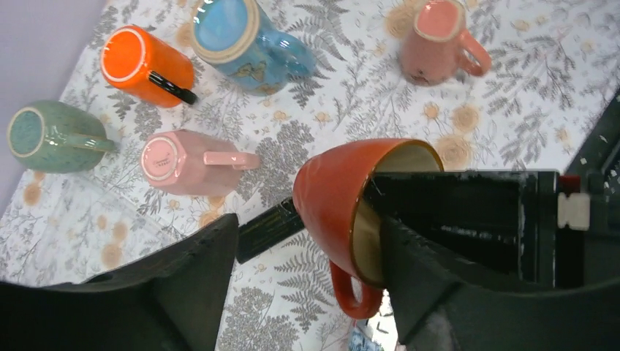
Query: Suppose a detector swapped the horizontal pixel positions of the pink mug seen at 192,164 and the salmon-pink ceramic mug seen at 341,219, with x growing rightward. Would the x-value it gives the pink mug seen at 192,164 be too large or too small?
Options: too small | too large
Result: too large
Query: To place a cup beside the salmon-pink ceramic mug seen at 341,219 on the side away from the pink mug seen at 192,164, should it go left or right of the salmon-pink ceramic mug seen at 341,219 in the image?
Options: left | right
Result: right
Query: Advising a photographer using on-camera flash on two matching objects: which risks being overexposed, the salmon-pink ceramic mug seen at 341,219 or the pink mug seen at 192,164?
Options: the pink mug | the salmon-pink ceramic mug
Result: the salmon-pink ceramic mug
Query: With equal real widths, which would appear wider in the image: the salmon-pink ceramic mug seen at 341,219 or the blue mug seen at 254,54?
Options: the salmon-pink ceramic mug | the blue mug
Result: the salmon-pink ceramic mug
